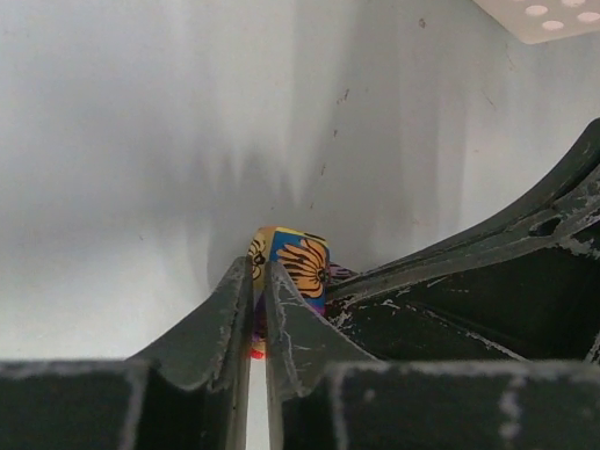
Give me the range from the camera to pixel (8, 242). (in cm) 12.5
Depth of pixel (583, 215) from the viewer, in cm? 13.9
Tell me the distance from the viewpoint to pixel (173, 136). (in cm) 15.1
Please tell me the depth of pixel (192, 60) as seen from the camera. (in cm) 15.3
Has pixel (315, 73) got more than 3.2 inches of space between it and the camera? yes
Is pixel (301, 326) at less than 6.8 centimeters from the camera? no
